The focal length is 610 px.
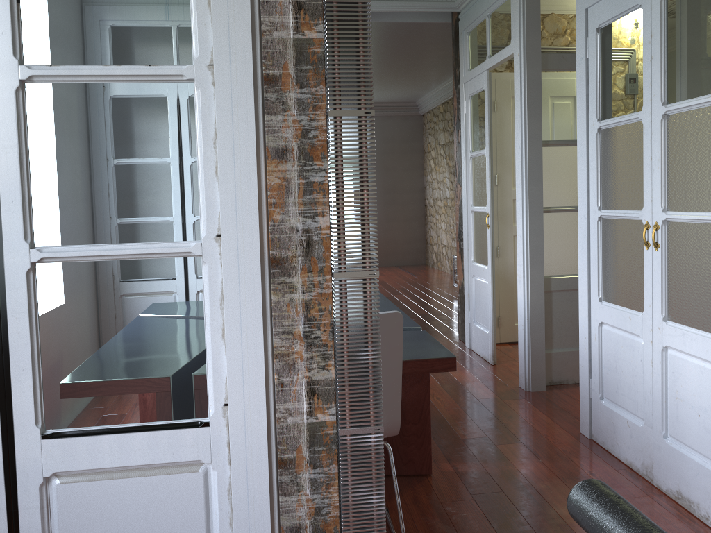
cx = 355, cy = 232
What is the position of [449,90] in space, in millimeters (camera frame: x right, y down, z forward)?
(1435, -2160, 9375)

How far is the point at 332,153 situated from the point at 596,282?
201cm

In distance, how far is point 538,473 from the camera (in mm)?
2799

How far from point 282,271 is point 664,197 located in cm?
178

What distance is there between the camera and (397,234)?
1145cm

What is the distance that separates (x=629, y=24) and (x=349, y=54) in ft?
5.93

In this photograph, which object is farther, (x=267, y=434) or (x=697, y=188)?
(x=697, y=188)

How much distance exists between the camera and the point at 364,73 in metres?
1.51

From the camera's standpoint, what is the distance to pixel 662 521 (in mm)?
2364

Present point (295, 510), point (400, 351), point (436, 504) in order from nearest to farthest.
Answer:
point (295, 510) → point (400, 351) → point (436, 504)

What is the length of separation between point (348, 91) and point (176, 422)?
3.06 ft

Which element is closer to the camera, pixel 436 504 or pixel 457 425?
pixel 436 504

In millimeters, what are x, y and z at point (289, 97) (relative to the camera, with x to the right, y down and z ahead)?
(-162, -330, 1506)

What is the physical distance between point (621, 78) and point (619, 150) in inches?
13.0

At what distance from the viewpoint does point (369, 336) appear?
154cm

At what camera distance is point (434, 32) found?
21.3 feet

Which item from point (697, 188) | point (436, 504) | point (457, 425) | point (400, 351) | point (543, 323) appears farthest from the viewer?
point (543, 323)

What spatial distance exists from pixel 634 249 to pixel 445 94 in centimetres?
721

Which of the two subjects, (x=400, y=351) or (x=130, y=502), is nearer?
(x=130, y=502)

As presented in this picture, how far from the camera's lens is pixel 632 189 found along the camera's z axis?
275 cm

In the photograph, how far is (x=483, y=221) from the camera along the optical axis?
4710 millimetres

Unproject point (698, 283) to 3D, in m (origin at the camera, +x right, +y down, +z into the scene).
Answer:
(1.31, 0.20, 2.34)

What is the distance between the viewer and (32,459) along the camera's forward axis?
4.89 ft
